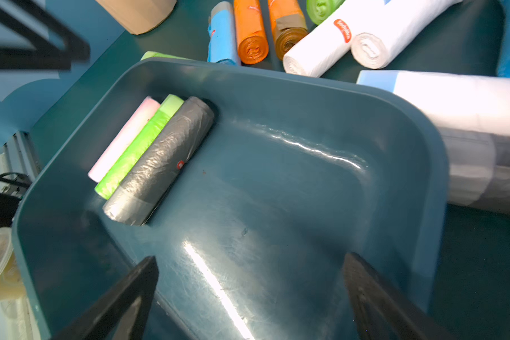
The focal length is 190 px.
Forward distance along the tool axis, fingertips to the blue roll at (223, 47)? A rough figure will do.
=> Estimated 0.26 meters.
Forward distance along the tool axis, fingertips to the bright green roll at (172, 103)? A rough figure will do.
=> Estimated 0.20 meters.
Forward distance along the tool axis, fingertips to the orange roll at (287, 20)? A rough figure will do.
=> Estimated 0.23 meters.
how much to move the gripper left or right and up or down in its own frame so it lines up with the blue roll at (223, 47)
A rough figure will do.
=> The alignment correction needed for the blue roll at (223, 47) in the tool frame is 0.04 meters left and 0.10 meters up.
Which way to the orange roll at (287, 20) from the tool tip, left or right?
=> For the orange roll at (287, 20), it's right.
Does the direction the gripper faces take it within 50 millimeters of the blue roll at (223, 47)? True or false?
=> false
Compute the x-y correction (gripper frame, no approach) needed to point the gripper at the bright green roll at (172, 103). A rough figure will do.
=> The gripper should go 0.10 meters left and 0.04 meters up.
